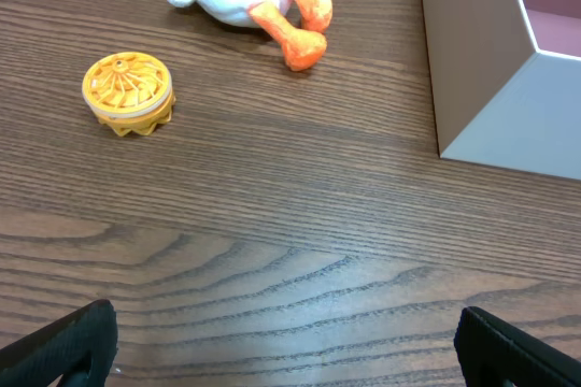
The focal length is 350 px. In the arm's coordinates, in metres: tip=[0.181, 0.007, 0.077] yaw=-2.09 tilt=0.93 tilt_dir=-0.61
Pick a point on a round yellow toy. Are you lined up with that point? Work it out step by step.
Round yellow toy: pixel (128, 92)
Spot straight below the gripper: (264, 342)
Error right in the picture ≈ -0.085 m
Error up in the picture ≈ 0.131 m
Picture right, in the arm's axes = (cos(yaw), sin(yaw)) = (cos(-2.09), sin(-2.09)) = (-0.496, -0.868)
Picture up, in the arm's axes = (-sin(yaw), cos(yaw)) = (0.868, -0.496)
Move = error right × picture right + error up × picture up = -0.085 × (-0.496, -0.868) + 0.131 × (0.868, -0.496) = (0.156, 0.009) m
Target = tip + move = (0.181, 0.007) + (0.156, 0.009) = (0.337, 0.016) m
Length of the move = √(0.156² + 0.009²) = 0.156 m
Lined up (within 0.02 m)? 0.156 ≥ 0.02, so no
